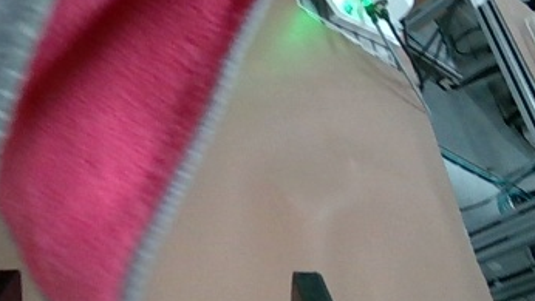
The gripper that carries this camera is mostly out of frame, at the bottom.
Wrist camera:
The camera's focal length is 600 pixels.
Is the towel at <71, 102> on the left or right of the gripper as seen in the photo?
left

